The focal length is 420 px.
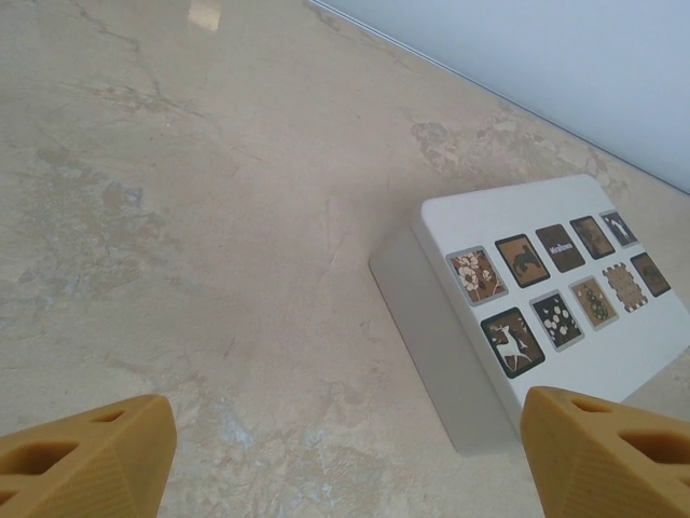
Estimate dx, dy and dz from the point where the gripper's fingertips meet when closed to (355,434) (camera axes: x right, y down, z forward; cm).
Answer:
(0.9, 8.8, 19.3)

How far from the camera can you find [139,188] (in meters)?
0.306

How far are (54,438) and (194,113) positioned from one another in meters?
0.334

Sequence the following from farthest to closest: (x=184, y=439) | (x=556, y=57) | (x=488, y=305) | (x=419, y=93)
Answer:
(x=556, y=57) > (x=419, y=93) > (x=488, y=305) > (x=184, y=439)

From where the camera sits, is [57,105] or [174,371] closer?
[174,371]

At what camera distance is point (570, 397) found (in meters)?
0.084

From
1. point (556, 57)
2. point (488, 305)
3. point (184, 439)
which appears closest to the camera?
point (184, 439)

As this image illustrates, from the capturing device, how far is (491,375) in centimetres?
26.5

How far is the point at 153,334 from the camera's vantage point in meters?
0.264

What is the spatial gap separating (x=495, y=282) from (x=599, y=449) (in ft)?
0.761

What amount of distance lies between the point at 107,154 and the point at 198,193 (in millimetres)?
70

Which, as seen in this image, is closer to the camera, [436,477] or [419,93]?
[436,477]

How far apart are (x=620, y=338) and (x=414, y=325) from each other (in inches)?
6.19

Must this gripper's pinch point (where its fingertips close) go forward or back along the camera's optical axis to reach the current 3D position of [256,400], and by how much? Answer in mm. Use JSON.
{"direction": "forward", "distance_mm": 177}

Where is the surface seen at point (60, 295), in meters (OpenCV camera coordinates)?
(-0.170, 0.024, 0.253)

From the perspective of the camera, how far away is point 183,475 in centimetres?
23.6

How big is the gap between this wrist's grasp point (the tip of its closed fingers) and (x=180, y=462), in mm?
191

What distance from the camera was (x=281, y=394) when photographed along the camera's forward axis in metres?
0.280

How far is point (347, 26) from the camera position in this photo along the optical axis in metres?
0.519

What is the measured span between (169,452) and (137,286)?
0.204 m

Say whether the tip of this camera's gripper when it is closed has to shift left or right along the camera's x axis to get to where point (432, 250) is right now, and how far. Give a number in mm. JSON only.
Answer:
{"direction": "right", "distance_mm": 62}

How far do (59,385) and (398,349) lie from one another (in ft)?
0.742

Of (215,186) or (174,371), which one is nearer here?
(174,371)

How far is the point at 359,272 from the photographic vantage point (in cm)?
35.2

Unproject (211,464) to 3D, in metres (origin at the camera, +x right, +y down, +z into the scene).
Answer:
(-0.075, 0.122, 0.244)

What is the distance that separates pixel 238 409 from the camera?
10.41 inches

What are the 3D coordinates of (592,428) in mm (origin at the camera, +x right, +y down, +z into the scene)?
(43, 29, 71)
